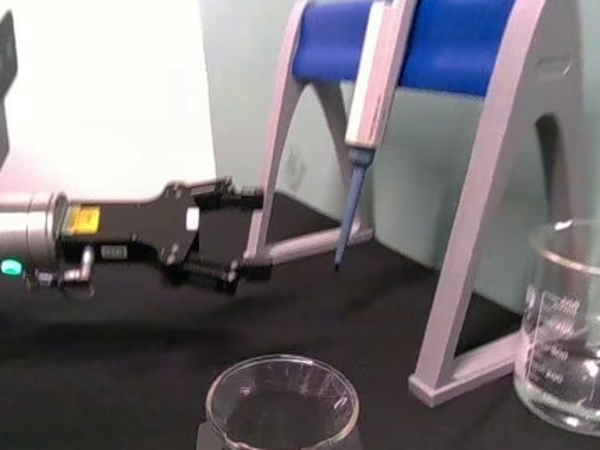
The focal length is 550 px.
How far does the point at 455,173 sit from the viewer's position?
1.826 ft

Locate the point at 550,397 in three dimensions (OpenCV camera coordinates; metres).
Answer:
(0.164, 0.114, 0.366)

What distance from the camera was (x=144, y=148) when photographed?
1.07 m

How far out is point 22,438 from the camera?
1.164 feet

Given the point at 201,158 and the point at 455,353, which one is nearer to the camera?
the point at 455,353

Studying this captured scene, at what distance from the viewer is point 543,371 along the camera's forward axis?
1.198 ft

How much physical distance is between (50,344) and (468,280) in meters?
0.36

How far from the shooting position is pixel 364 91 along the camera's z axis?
42.6 centimetres

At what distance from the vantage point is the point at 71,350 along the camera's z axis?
45.9cm

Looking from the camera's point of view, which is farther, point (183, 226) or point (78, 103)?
point (78, 103)

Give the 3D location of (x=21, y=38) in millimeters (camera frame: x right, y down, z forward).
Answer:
(-472, -317, 913)

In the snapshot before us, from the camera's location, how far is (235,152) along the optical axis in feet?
3.37

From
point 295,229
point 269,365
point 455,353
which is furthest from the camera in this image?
point 295,229

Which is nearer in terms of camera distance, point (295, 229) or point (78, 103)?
point (295, 229)

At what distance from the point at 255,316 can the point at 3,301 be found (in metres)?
0.27

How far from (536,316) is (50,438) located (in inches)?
13.24

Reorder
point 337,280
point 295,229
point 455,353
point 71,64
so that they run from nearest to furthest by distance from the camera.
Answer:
point 455,353
point 337,280
point 295,229
point 71,64

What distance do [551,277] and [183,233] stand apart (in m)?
0.24

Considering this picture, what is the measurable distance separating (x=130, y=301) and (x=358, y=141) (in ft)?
0.93

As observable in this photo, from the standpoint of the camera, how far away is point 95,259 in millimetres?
377

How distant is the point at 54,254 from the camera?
365mm

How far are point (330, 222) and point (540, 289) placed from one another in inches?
16.53

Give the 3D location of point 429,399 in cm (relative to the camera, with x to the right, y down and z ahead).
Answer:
(9.1, 12.3, 38.6)
